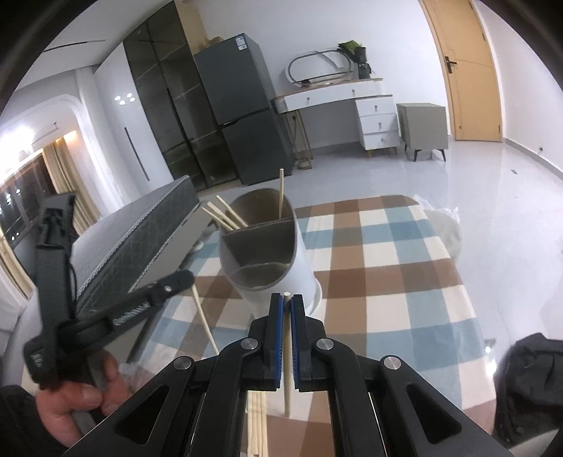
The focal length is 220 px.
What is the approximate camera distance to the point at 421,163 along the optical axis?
1431mm

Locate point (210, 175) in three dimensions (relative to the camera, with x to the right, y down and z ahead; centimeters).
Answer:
(-78.6, -70.6, 207.1)

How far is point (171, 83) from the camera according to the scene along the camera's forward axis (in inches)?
56.64

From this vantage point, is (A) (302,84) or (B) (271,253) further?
(A) (302,84)

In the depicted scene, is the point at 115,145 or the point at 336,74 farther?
the point at 115,145

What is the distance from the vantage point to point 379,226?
1.424 feet

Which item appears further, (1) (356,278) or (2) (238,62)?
(2) (238,62)

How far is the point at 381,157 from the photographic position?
171.8 centimetres

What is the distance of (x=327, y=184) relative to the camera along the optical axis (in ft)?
5.064

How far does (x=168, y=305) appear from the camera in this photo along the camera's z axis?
42.6 cm

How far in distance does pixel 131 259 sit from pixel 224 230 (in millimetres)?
709

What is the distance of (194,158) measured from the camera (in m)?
1.952

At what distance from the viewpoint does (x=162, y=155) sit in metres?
1.955

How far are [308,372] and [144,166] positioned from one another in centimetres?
278.4

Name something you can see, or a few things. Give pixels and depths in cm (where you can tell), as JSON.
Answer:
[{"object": "white desk", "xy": [334, 95], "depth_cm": 141.2}, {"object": "gray fridge", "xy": [242, 116], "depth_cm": 155.3}, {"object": "long stick", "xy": [204, 321]}]

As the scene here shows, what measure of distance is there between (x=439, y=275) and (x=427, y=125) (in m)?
1.600

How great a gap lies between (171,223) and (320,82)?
6.055 ft

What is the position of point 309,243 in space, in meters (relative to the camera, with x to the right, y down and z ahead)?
(0.047, -0.001, 0.460)
